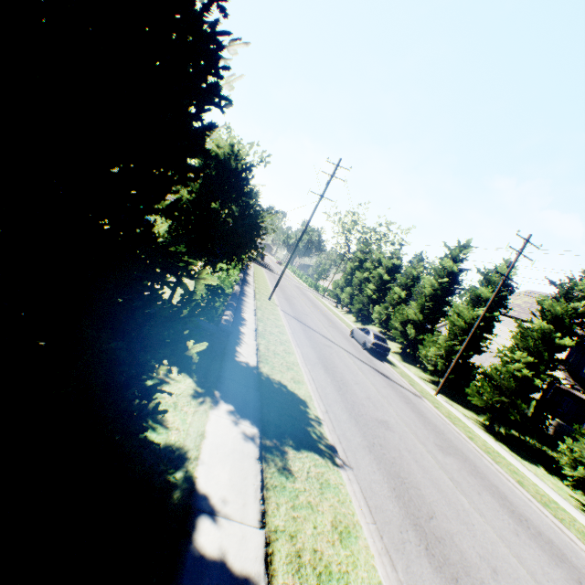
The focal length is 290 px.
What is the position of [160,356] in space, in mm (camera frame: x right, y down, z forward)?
(-1499, 721, 3320)

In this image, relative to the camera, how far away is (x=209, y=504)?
4.19 meters

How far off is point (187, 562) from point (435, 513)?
20.1 ft

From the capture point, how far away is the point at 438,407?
16.8 metres

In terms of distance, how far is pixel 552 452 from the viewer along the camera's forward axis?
18.2 m

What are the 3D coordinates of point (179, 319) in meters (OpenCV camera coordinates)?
(-1.26, 0.30, 3.27)

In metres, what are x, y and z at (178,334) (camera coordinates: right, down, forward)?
(-1.26, 0.46, 3.24)

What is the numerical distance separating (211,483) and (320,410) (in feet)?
15.8

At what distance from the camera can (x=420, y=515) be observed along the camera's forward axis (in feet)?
21.5

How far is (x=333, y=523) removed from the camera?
4.95m

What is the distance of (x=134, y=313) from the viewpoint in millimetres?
3279

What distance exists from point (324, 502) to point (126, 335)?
4.63 m

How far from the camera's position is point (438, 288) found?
2700cm

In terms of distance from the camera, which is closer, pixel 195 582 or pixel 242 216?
pixel 195 582

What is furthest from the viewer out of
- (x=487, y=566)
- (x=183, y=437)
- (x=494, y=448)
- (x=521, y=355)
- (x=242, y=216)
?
(x=521, y=355)

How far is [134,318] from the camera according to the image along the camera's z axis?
3281mm

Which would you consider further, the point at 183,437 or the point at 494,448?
the point at 494,448

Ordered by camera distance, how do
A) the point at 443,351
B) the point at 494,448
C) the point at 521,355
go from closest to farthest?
the point at 494,448
the point at 521,355
the point at 443,351

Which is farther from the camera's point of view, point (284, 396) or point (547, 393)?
point (547, 393)

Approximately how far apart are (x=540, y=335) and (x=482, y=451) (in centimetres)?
808

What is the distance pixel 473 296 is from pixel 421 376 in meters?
7.60

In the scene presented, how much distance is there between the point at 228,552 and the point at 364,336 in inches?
845

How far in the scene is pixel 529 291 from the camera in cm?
3222
